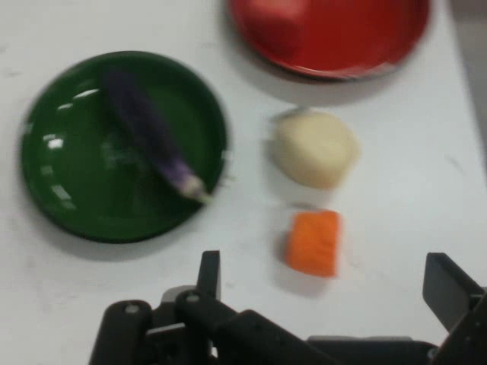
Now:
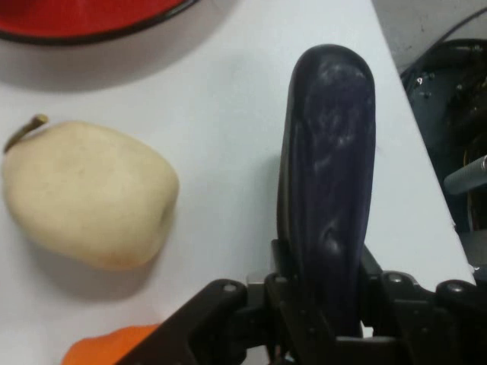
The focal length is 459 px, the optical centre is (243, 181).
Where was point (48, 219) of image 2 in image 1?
[306, 143]
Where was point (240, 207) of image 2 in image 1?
[380, 177]
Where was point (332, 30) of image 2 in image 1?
[447, 103]
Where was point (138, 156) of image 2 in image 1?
[347, 130]
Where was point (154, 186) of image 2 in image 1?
[352, 145]
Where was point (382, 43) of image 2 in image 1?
[473, 116]
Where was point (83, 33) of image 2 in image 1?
[324, 74]
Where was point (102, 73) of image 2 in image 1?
[319, 96]
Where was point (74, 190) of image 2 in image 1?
[319, 135]
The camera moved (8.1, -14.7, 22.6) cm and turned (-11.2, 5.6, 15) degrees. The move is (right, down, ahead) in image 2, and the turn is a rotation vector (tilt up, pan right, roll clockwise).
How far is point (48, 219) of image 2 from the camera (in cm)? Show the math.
In image 1: (306, 143)
Lens distortion: small
Corrected for the turn = (306, 143) rotated by (11.2, -5.6, -15) degrees = (238, 42)
Disparity in x = 238 − 48 = 190 px
Pixels from centre = 238 − 243 = -5 px
Depth = (focal length × move right − pixels from centre × move ahead) / disparity = (459 × 8.1 − (-5) × 22.6) / 190 = (3717.9 − (-113)) / 190 = 3830.9 / 190 = 20.2 cm
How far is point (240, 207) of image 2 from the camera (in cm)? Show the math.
In image 1: (380, 177)
Lens distortion: small
Corrected for the turn = (380, 177) rotated by (11.2, -5.6, -15) degrees = (318, 58)
Disparity in y = 58 − 207 = -149 px
Pixels from centre = 58 − 181 = -123 px
Depth = (focal length × move down − pixels from centre × move ahead) / disparity = (459 × (-14.7) − (-123) × 22.6) / (-149) = (-6747.3 − (-2779.8)) / (-149) = -3967.5 / (-149) = 26.6 cm
